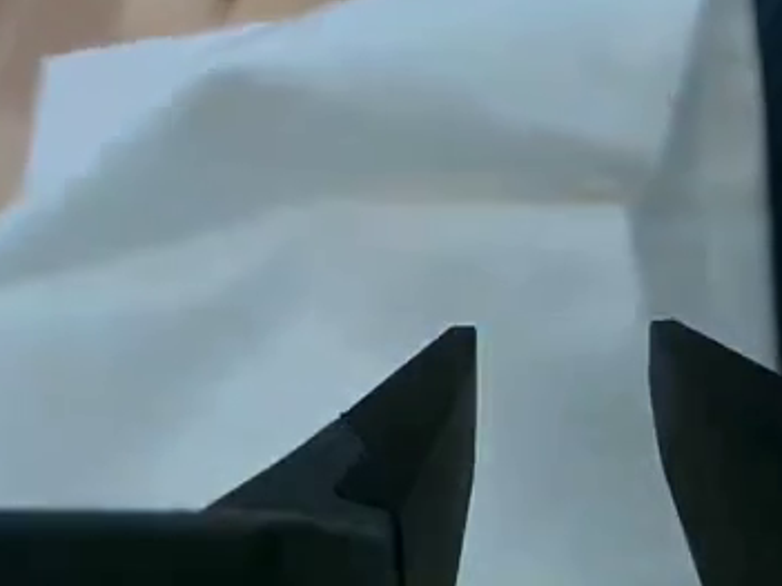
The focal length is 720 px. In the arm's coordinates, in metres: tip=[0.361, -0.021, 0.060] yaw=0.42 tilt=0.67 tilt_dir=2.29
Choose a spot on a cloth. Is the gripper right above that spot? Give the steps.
Cloth: pixel (460, 152)
Where the gripper would land: (605, 385)
Offset right in the picture ≈ -0.030 m
Offset up in the picture ≈ 0.053 m
Picture right, in the arm's axes = (cos(yaw), sin(yaw)) = (cos(0.42), sin(0.42)) = (0.913, 0.408)
Picture up, in the arm's axes = (-sin(yaw), cos(yaw)) = (-0.408, 0.913)
Move = offset right × picture right + offset up × picture up = -0.030 × (0.913, 0.408) + 0.053 × (-0.408, 0.913) = (-0.049, 0.036) m
New position = tip + move = (0.361, -0.021) + (-0.049, 0.036) = (0.312, 0.015) m
Distance to move = √((-0.049)² + 0.036²) = 0.061 m
Lined up (within 0.02 m)? 0.061 ≥ 0.02, so no
